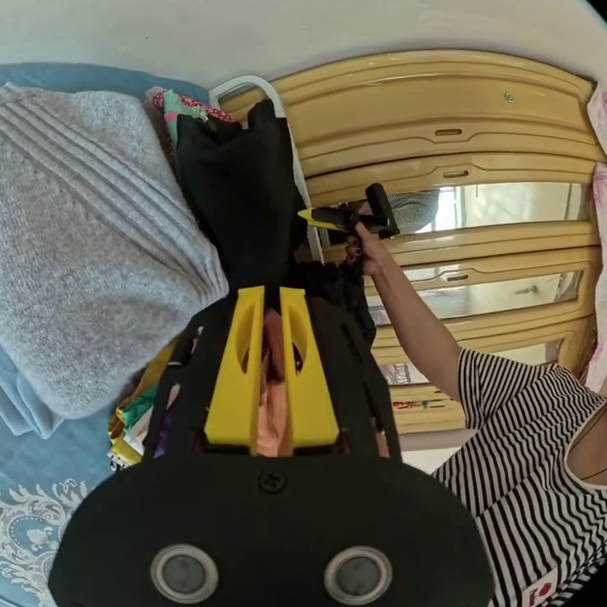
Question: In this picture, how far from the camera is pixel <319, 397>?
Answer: 7.5cm

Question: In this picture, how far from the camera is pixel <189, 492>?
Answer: 4.1cm

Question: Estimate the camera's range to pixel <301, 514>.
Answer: 4.1cm

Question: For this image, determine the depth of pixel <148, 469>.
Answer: 4.3cm

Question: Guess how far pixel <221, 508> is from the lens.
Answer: 4.0cm

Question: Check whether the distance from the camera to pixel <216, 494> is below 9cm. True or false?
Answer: true

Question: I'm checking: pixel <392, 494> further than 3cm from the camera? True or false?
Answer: true

